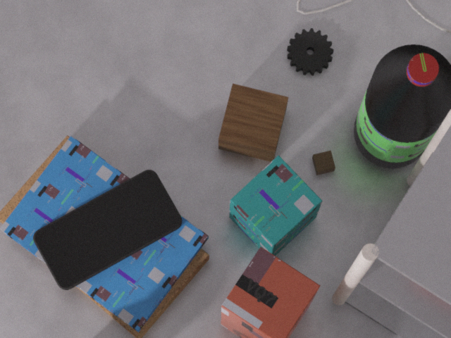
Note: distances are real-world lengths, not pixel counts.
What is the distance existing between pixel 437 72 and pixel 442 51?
1.083ft

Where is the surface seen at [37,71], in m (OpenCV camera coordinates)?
(-0.218, -0.113, 1.996)

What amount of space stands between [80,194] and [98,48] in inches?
7.68

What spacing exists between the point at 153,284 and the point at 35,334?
158 millimetres

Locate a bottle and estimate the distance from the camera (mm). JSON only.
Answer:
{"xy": [403, 105], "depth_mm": 1726}

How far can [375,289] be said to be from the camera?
1742mm

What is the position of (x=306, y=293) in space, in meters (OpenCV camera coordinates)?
(0.082, 0.126, 1.729)

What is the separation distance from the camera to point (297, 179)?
1848 millimetres

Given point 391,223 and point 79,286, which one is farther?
point 79,286

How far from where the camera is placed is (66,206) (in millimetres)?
1902

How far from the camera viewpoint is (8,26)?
78.95 inches

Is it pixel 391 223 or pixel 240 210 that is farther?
pixel 240 210

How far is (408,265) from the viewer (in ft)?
5.074

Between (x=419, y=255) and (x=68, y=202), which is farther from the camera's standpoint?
(x=68, y=202)

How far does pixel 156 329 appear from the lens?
76.52 inches

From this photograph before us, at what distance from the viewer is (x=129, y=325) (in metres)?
1.901

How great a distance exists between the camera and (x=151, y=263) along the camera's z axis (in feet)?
6.206

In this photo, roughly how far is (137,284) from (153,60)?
0.908ft

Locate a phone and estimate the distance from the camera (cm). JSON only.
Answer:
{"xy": [107, 229], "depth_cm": 189.0}
